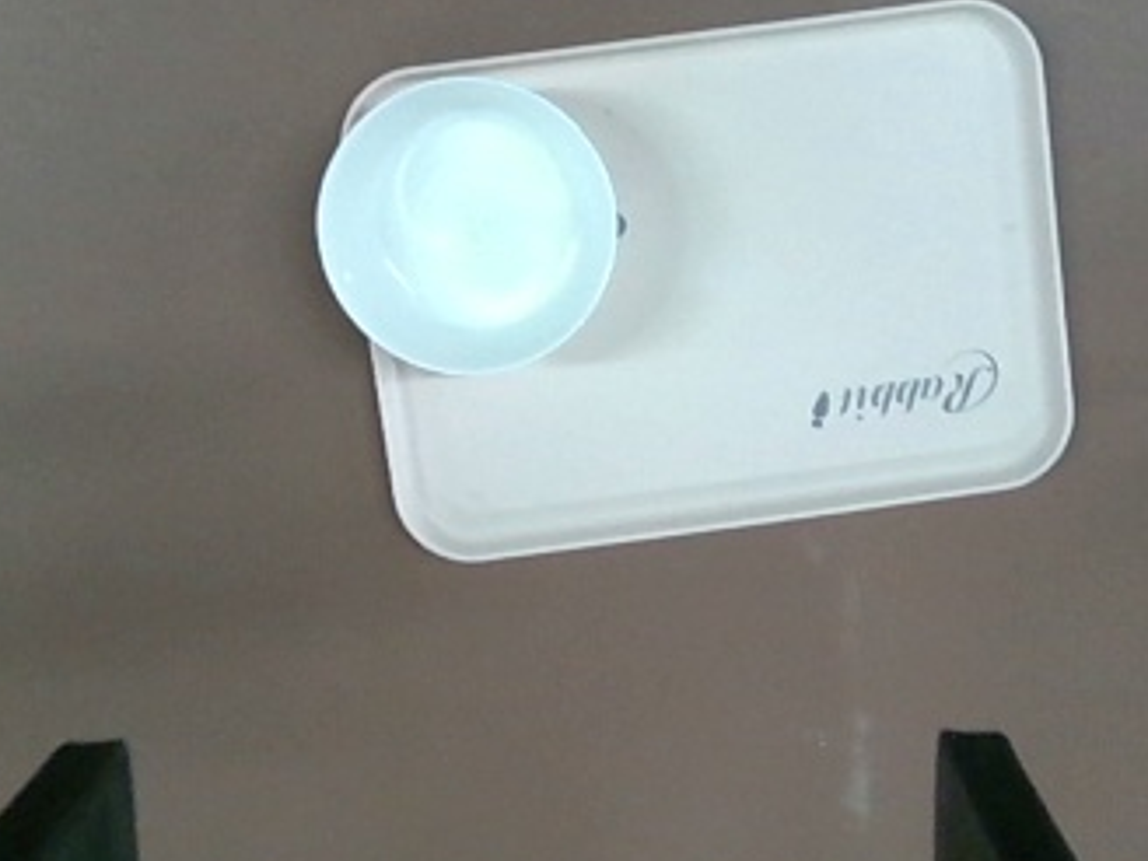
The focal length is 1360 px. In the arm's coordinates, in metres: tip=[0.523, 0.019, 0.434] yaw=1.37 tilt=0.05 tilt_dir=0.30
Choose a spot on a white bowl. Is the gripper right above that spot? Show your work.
White bowl: pixel (463, 218)
Going straight down, the gripper lands at: (580, 274)
Error right in the picture ≈ -0.049 m
Error up in the picture ≈ 0.023 m
Picture right, in the arm's axes = (cos(yaw), sin(yaw)) = (cos(1.37), sin(1.37)) = (0.199, 0.980)
Picture up, in the arm's axes = (-sin(yaw), cos(yaw)) = (-0.980, 0.199)
Move = error right * picture right + error up * picture up = -0.049 * (0.199, 0.980) + 0.023 * (-0.980, 0.199) = (-0.032, -0.043) m
Goal = tip + move = (0.523, 0.019) + (-0.032, -0.043) = (0.491, -0.024) m
Distance to move = sqrt((-0.032)^2 + (-0.043)^2) = 0.054 m
Lined up (within 0.02 m)? 0.054 >= 0.02, so no
